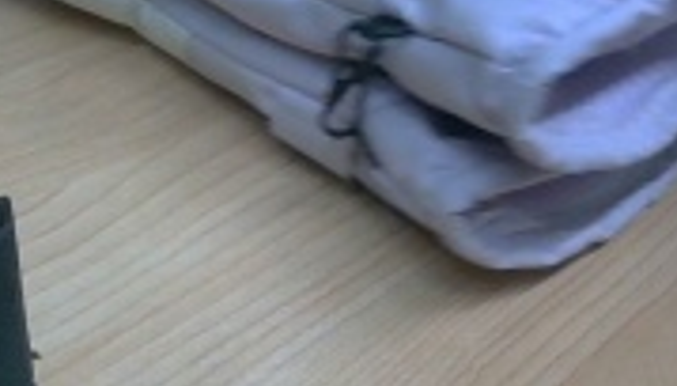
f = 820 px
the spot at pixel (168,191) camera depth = 0.21 m
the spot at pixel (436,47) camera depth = 0.18 m
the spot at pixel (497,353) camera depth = 0.17 m
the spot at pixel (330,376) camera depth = 0.16 m
